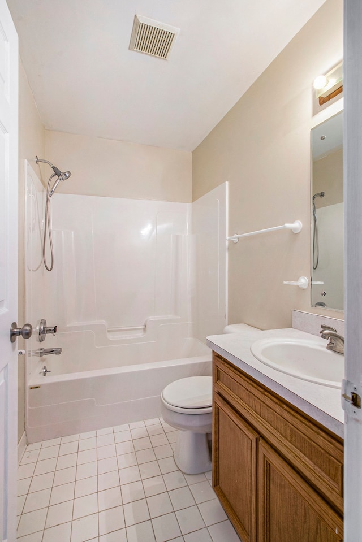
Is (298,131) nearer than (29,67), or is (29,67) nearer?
(298,131)

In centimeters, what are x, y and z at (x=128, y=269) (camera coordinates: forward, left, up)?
(266, 53, 1)

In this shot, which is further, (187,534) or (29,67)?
(29,67)

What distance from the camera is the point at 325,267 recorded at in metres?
1.23

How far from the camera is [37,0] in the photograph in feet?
4.04

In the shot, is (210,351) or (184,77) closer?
(184,77)

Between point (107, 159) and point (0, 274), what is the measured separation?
2.06 meters

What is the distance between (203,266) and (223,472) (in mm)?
1664

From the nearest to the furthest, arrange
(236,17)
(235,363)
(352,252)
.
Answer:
(352,252)
(235,363)
(236,17)

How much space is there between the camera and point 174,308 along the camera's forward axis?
2.80m

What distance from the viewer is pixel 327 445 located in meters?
0.65

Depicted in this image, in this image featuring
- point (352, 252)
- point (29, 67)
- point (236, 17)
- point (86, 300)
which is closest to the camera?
point (352, 252)

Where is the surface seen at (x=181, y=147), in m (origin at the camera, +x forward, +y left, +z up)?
(2.76, 0.00, 1.31)

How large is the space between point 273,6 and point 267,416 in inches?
70.8

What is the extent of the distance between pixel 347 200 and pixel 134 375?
191cm

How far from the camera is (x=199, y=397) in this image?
157 cm

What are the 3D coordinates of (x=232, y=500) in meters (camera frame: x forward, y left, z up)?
(1.11, -0.22, -0.98)

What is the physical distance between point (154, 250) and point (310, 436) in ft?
7.35

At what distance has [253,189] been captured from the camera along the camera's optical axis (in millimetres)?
1775

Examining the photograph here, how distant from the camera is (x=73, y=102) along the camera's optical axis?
6.57 feet

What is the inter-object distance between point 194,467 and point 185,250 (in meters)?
1.91

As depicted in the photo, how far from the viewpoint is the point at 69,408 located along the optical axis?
1847mm

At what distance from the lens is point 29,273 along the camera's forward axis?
6.11 feet
